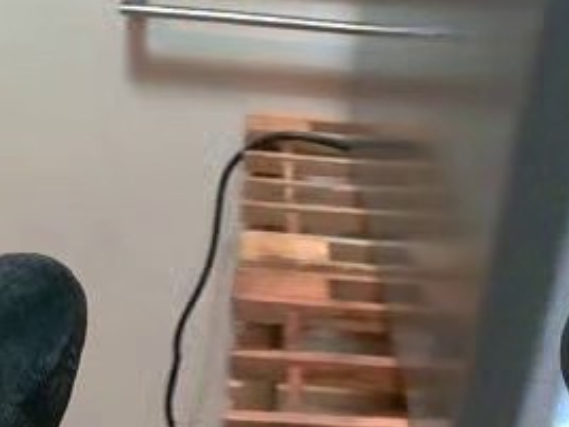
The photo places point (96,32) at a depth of 671 millimetres.
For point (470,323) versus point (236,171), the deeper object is point (236,171).
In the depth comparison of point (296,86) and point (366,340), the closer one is point (366,340).
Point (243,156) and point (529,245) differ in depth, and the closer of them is point (529,245).
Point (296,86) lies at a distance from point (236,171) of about 84 millimetres.
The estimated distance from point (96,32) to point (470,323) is 466 millimetres.
